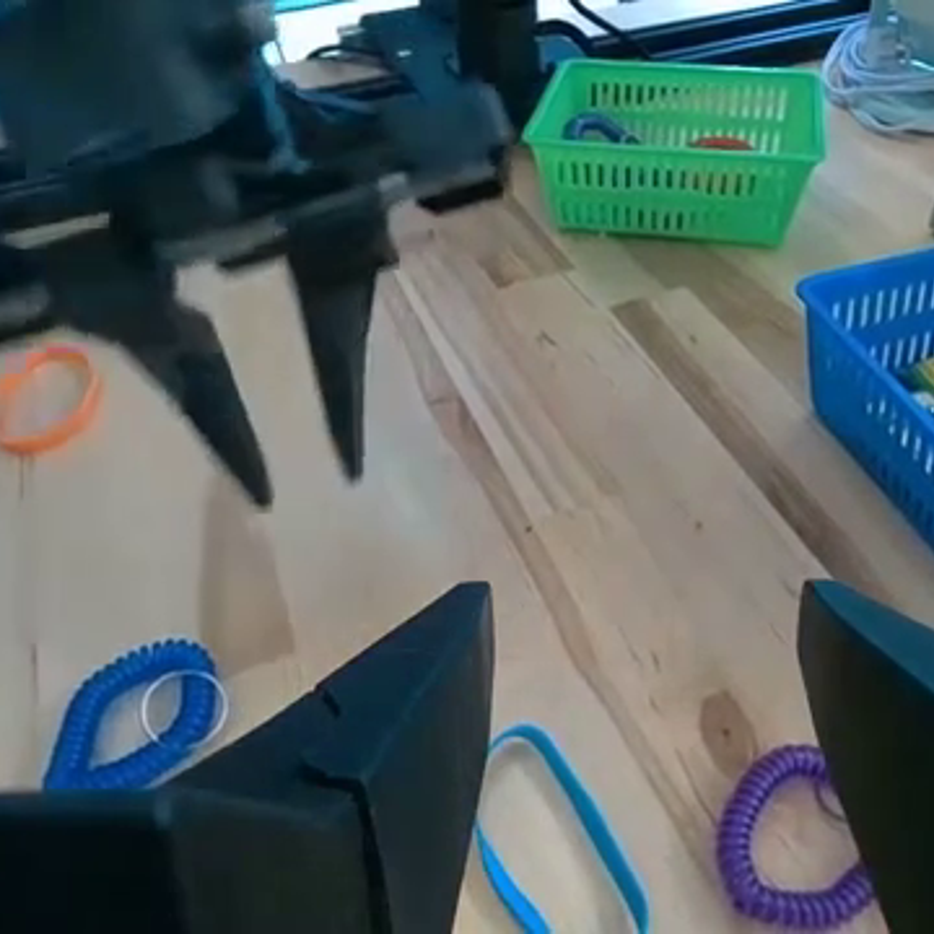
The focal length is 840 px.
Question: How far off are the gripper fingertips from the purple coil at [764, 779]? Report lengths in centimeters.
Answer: ~15.7 cm

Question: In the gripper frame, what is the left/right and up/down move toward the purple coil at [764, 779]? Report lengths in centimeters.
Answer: 4.1 cm right, then 11.4 cm down

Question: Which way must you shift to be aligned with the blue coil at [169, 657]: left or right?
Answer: left

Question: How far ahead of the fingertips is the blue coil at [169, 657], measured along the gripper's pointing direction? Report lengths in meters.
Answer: ~0.140 m

